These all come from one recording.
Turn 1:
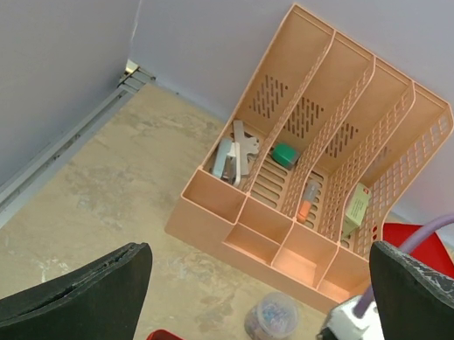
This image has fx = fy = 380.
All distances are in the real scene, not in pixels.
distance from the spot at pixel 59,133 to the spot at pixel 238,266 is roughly 36 centimetres
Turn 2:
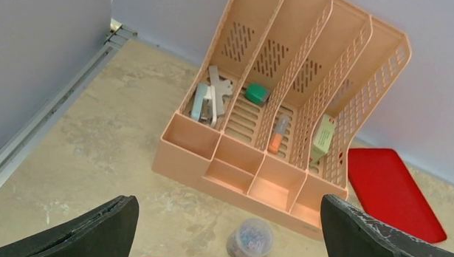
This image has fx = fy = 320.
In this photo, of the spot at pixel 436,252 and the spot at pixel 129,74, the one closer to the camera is the spot at pixel 436,252.
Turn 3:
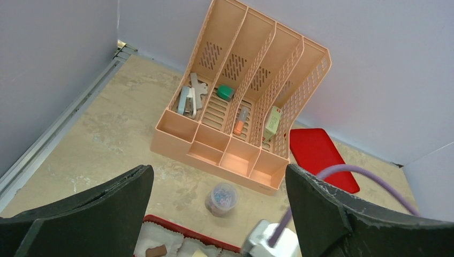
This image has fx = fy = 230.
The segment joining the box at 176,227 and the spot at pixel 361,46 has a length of 63 centimetres.
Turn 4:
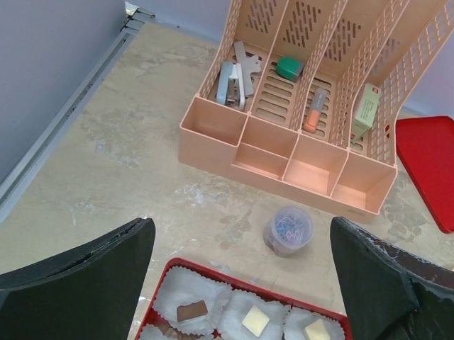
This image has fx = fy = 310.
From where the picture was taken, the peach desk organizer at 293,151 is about 44 centimetres away.
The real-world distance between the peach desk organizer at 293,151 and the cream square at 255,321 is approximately 23 centimetres.
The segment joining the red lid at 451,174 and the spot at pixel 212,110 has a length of 50 centimetres.
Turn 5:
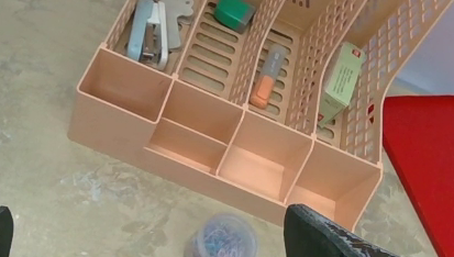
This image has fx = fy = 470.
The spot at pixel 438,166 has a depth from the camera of 69 centimetres.
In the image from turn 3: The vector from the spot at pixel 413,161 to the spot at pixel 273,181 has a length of 70 centimetres.
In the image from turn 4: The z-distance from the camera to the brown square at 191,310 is 37 centimetres.
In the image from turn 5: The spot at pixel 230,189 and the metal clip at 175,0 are 29 centimetres apart.
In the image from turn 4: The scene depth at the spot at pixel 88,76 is 58 centimetres.
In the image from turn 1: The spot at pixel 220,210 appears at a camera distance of 59 centimetres.
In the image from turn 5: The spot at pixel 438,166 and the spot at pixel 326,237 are 64 centimetres apart.
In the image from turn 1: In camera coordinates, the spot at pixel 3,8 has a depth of 42 centimetres.
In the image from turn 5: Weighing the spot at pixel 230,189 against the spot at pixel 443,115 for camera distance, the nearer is the spot at pixel 230,189.
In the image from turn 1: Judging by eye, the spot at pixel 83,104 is 70 centimetres from the camera.
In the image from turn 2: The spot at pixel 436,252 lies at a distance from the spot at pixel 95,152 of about 52 centimetres.
